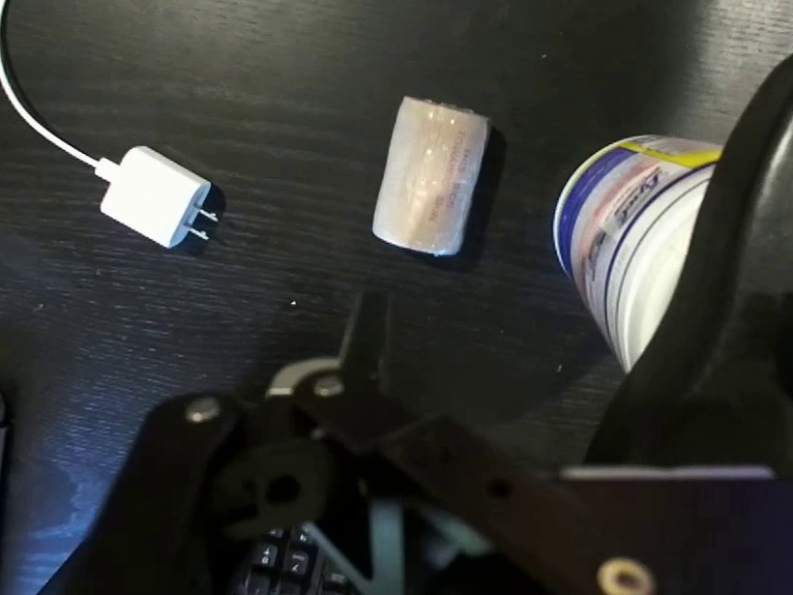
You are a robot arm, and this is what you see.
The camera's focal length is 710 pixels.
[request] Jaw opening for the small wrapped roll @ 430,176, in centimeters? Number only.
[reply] 4.9
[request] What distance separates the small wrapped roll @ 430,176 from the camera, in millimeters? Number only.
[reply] 372
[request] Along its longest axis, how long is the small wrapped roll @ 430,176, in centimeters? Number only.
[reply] 7.7
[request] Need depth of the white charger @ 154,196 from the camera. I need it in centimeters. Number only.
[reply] 39.7
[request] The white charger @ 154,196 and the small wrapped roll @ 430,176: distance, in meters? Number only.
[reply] 0.158
